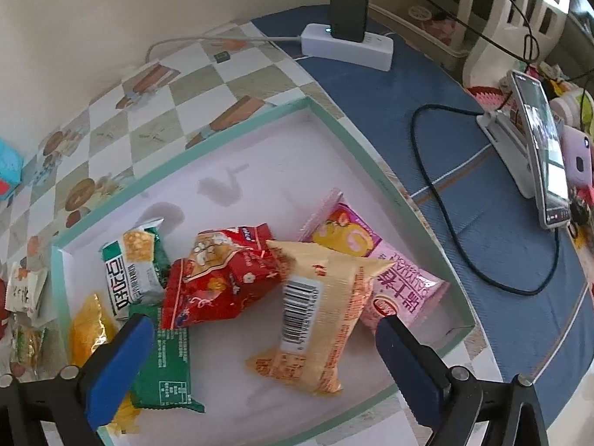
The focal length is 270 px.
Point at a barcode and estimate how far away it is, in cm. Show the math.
Position in the image: (302, 294)
Opposite edges: (282, 312), (314, 318)
Size in the image = √((314 - 282)² + (318 - 312)²) = 33 px
Real size ≈ 1.5 cm
Distance = focal length · real size / size in the image = 270 · 1.5 / 33 = 12.3 cm
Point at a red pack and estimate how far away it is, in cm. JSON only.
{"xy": [229, 269], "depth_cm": 15.4}
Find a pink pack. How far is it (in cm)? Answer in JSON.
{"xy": [404, 288], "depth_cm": 14.1}
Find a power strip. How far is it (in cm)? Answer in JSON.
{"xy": [375, 52], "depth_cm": 24.1}
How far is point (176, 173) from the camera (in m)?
0.226
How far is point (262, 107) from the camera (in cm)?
25.5
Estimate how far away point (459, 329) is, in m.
0.144
